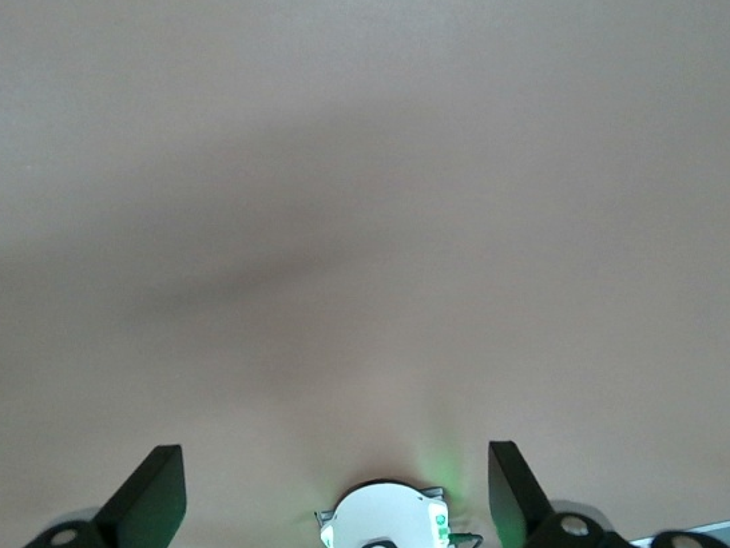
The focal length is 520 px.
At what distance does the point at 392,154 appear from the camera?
548 mm

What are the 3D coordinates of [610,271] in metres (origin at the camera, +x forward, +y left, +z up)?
(0.611, -0.293, 0.003)

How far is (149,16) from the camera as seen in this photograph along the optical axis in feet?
1.600

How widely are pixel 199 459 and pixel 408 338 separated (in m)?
0.336

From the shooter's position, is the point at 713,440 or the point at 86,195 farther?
the point at 713,440

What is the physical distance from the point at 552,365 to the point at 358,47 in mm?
451

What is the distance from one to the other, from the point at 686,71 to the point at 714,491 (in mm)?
617

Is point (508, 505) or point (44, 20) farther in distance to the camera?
point (44, 20)

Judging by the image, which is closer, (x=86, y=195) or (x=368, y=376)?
(x=86, y=195)

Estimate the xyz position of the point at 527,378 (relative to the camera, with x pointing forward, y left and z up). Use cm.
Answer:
(67.2, -21.1, -13.6)

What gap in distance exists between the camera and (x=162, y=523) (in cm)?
13.7

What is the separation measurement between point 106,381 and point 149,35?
1.367ft

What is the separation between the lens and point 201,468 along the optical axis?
2.356 ft

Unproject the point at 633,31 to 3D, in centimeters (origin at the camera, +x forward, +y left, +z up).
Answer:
(50.2, -26.7, 24.2)

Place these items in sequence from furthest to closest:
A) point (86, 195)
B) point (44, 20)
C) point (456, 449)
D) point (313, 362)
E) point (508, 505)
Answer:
point (456, 449) → point (313, 362) → point (86, 195) → point (44, 20) → point (508, 505)

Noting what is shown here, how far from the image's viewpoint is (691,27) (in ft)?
1.645

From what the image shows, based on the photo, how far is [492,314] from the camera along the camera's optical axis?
631 mm

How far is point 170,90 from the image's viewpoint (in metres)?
0.515

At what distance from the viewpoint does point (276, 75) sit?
51.2 cm

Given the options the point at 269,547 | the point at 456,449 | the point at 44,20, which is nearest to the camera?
the point at 44,20

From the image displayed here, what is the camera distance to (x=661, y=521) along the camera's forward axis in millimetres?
788

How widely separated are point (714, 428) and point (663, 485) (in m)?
0.116

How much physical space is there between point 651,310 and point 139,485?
0.654m
